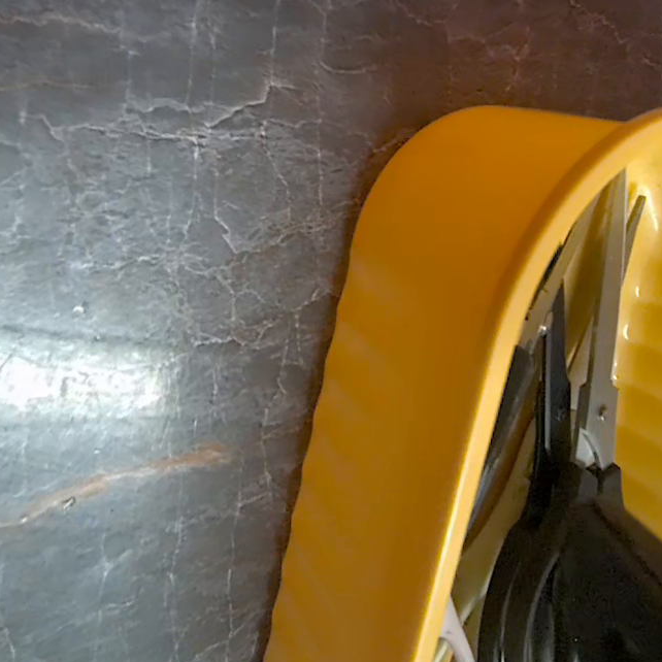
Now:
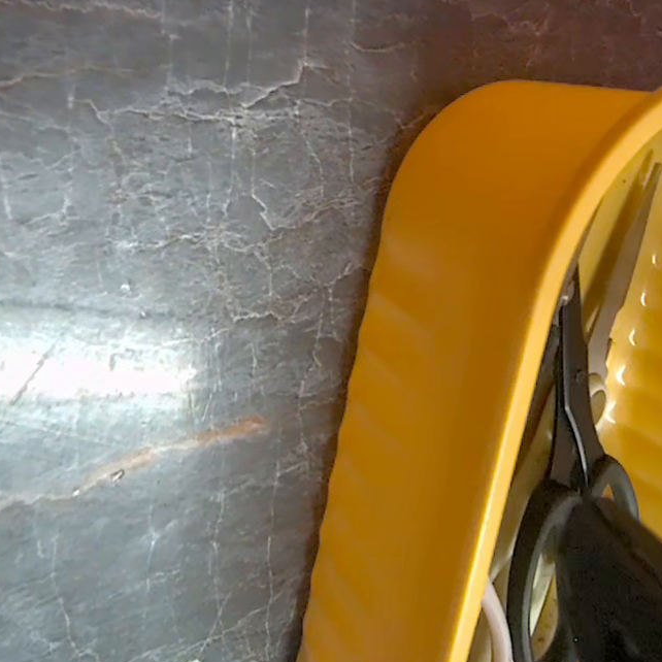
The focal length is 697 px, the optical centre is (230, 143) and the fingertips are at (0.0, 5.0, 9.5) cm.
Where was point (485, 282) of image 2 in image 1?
[448, 311]
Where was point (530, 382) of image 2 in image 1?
[488, 421]
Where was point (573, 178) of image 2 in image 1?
[542, 206]
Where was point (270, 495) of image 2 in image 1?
[231, 526]
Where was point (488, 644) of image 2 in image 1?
out of view
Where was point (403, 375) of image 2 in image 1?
[364, 406]
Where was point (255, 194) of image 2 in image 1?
[218, 216]
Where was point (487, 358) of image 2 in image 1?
[449, 389]
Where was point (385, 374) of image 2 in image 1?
[346, 405]
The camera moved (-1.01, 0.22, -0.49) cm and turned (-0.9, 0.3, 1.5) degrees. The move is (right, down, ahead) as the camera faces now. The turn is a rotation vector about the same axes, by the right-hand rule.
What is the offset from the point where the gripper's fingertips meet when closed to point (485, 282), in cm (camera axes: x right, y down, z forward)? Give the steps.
Same point in image 1: (448, 311)
Lens distortion: small
With the camera's turn undone = (448, 311) rotated by (0.9, -0.3, -1.5) degrees = (447, 294)
Disparity in x = 447 - 485 = -38 px
Pixels from centre = 447 - 230 = 217 px
Depth = (focal length * move right - pixels from centre * move ahead) / disparity = (697 * (-1.01) - 217 * (-0.49)) / (-38) = (-703.97 - (-106.33)) / (-38) = -597.64 / (-38) = 15.7 cm
Right of the camera: about 5.7 cm
Down from the camera: about 2.9 cm
Offset = (right, down, depth) - fingertips = (5.7, 2.9, 15.7) - (0.0, 5.0, 9.5) = (5.7, -2.1, 6.2) cm
Would the fingertips close on that exact spot? no
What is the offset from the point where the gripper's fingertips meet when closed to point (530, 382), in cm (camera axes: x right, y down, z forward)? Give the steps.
Same point in image 1: (488, 421)
Lens distortion: small
With the camera's turn undone = (488, 421) rotated by (0.9, -0.3, -1.5) degrees = (489, 401)
Disparity in x = 489 - 530 = -41 px
Pixels from centre = 489 - 230 = 259 px
Depth = (focal length * move right - pixels from centre * move ahead) / disparity = (697 * (-1.01) - 259 * (-0.49)) / (-41) = (-703.97 - (-126.91)) / (-41) = -577.06 / (-41) = 14.1 cm
Right of the camera: about 6.1 cm
Down from the camera: about 4.5 cm
Offset = (right, down, depth) - fingertips = (6.1, 4.5, 14.1) - (0.0, 5.0, 9.5) = (6.1, -0.5, 4.6) cm
Would the fingertips close on that exact spot? no
